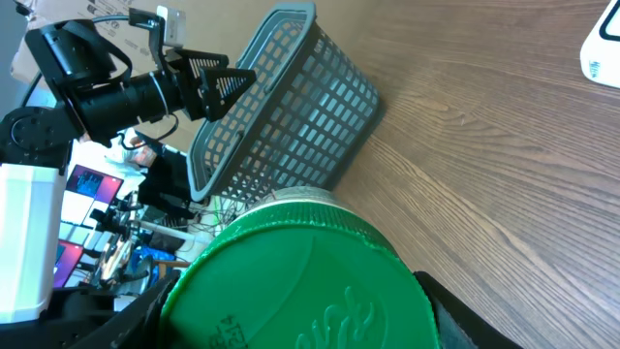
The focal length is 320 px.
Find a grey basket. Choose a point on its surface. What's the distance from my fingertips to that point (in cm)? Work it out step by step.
Where the fingertips would meet: pixel (306, 288), depth ≈ 9.5 cm
Grey basket: pixel (287, 139), depth ≈ 62.0 cm
Ahead = object depth - fingertip depth = 62.0 - 9.5 = 52.5 cm
Right of the fingertips ≈ -3.9 cm
Down from the fingertips ≈ -10.1 cm
Total distance = √(ahead² + right² + down²) = √(52.5² + (-3.9)² + (-10.1)²) = 53.6 cm
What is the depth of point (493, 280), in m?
0.42
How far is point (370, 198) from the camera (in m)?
0.65
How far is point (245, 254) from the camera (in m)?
0.07
